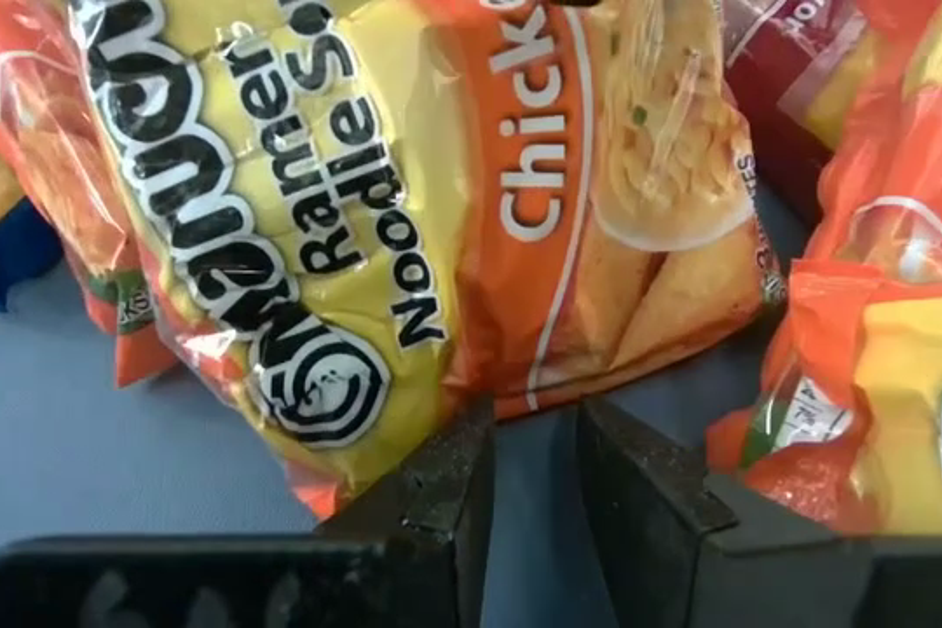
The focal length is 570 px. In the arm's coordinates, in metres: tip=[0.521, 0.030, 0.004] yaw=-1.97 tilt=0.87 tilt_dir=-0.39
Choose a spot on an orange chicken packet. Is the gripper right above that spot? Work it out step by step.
Orange chicken packet: pixel (498, 227)
Spot straight below the gripper: (536, 418)
Offset right in the picture ≈ -0.008 m
Offset up in the picture ≈ 0.022 m
Picture right, in the arm's axes = (cos(yaw), sin(yaw)) = (cos(-1.97), sin(-1.97)) = (-0.389, -0.921)
Picture up, in the arm's axes = (-sin(yaw), cos(yaw)) = (0.921, -0.389)
Move = offset right · picture right + offset up · picture up = -0.008 · (-0.389, -0.921) + 0.022 · (0.921, -0.389) = (0.023, -0.001) m
Goal = tip + move = (0.521, 0.030) + (0.023, -0.001) = (0.544, 0.029) m
Length of the move = √(0.023² + (-0.001)²) = 0.023 m
Lined up (within 0.02 m)? 0.023 ≥ 0.02, so no
